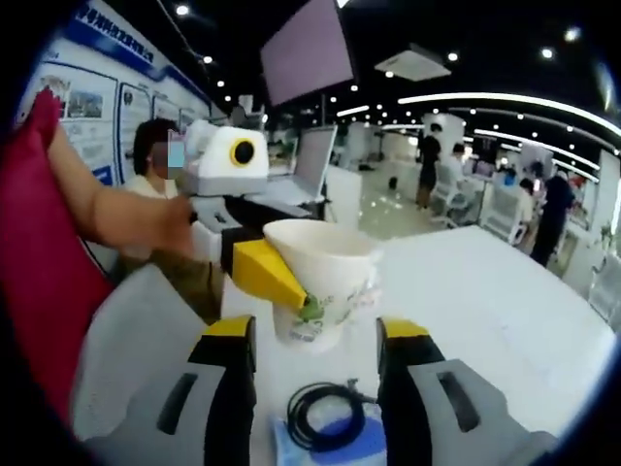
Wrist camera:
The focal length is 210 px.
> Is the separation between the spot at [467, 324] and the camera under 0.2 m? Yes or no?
no
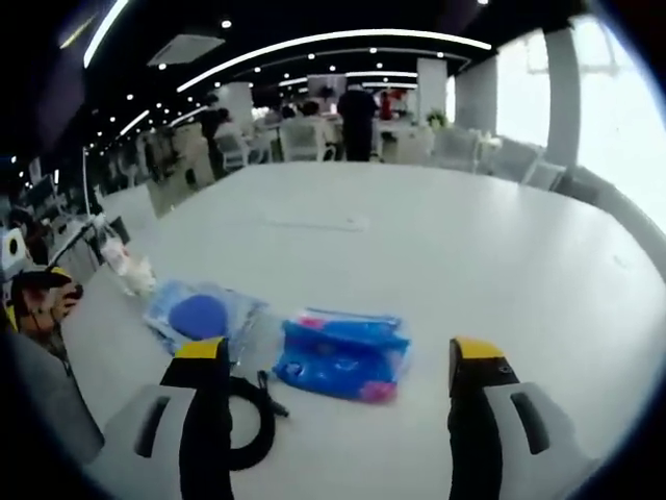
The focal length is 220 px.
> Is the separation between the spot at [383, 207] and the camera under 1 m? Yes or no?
yes
